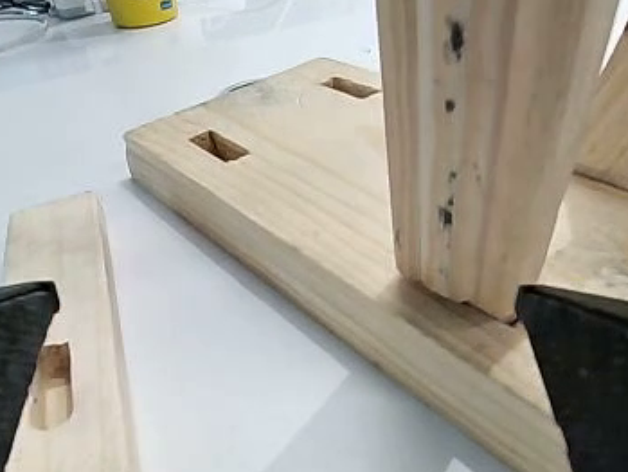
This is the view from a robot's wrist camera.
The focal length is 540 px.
1. What's the depth of pixel x=238, y=399 in this frame in centimetres? Just the number.
16.0
2. what's the real distance pixel x=53, y=96 to pixel x=96, y=236
[centimetres] Just the number.
24.1
3. how far is it pixel x=130, y=242 to pixel x=238, y=399
[centimetres] Just the number.
10.3
4. what's the real distance pixel x=62, y=411 to pixel x=463, y=116
[centimetres] Just the number.
12.8
